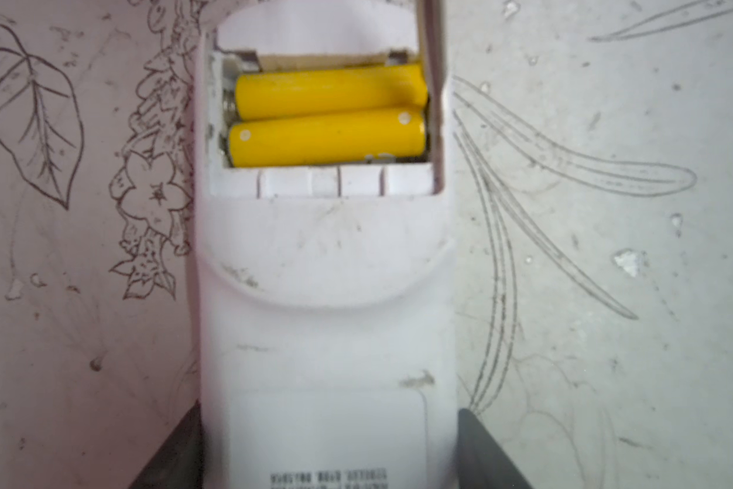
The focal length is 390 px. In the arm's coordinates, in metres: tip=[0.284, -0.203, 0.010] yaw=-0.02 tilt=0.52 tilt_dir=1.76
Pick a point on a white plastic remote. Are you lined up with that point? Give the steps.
White plastic remote: pixel (319, 351)
Going straight down, the gripper lands at: (326, 435)
Error right in the picture ≈ 0.001 m
Error up in the picture ≈ 0.023 m
Picture right, in the arm's axes = (cos(yaw), sin(yaw)) = (cos(-0.02), sin(-0.02)) = (1.000, -0.020)
Picture up, in the arm's axes = (-sin(yaw), cos(yaw)) = (0.020, 1.000)
Move = error right × picture right + error up × picture up = 0.001 × (1.000, -0.020) + 0.023 × (0.020, 1.000) = (0.001, 0.023) m
Target = tip + move = (0.284, -0.203) + (0.001, 0.023) = (0.285, -0.180) m
Distance to move = √(0.001² + 0.023²) = 0.023 m
Lined up (within 0.02 m)? 0.023 ≥ 0.02, so no
